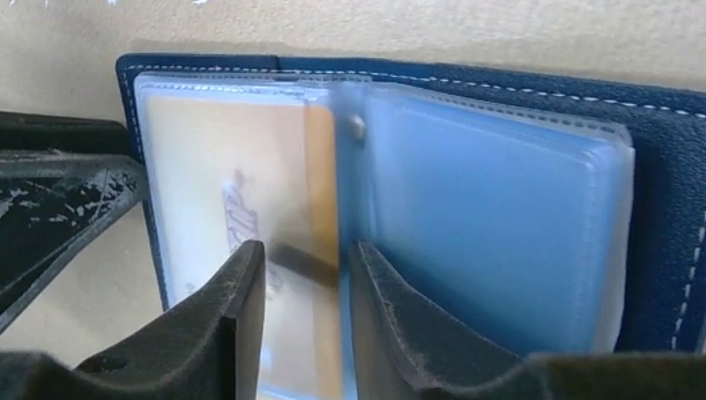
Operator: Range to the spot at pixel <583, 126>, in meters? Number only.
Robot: 0.111
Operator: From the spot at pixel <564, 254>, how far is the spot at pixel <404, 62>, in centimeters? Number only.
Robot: 5.3
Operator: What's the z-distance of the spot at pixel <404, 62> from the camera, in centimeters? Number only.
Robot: 13.2
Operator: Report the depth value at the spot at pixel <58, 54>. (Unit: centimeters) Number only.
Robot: 19.2
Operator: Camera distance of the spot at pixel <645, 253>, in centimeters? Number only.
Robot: 11.9
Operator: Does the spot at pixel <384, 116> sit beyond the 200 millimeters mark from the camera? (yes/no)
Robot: no
